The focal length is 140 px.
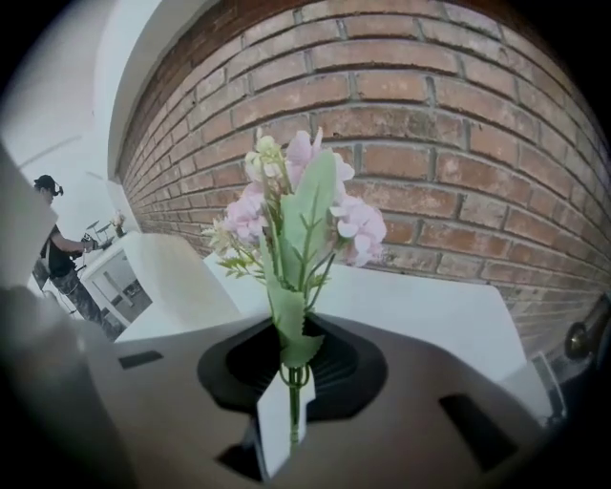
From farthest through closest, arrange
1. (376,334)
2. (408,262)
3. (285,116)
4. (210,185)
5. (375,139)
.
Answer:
(210,185) → (408,262) → (285,116) → (375,139) → (376,334)

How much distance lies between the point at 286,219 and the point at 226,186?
1.113ft

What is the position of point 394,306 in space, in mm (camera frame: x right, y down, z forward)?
(169, 113, 219)

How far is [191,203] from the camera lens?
44.7 cm

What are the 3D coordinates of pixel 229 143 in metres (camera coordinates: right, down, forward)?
(-0.158, -0.223, 0.267)

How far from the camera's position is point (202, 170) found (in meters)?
0.340

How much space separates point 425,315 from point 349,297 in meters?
0.143

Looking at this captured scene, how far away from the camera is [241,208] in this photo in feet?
0.310

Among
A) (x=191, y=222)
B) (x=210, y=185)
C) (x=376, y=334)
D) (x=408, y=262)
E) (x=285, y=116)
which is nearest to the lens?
(x=376, y=334)

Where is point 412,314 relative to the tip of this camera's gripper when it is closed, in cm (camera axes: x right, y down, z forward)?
(20.3, 7.1, 9.1)

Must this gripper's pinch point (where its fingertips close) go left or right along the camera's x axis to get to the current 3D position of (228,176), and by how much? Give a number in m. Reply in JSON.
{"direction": "left", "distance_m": 0.170}

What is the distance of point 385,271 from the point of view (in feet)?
0.938

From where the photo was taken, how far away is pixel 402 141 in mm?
161

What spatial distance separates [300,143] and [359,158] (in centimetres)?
16.2

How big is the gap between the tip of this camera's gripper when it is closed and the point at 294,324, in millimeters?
23

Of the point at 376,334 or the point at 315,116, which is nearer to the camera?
the point at 376,334

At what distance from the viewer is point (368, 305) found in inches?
9.17

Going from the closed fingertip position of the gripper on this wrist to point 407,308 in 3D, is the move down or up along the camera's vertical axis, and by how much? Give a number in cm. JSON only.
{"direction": "down", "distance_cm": 6.4}

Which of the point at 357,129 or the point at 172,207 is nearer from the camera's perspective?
the point at 357,129

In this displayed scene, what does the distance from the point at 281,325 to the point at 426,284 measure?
0.313 m

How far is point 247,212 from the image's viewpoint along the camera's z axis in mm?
93

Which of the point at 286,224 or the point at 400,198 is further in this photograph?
the point at 400,198

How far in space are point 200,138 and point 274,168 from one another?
38.2 cm

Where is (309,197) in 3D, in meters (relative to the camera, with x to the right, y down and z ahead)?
(0.006, -0.027, 0.082)

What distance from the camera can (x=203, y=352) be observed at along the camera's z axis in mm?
46

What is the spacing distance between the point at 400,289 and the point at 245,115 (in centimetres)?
46.0

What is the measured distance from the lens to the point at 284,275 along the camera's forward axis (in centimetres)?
9.0
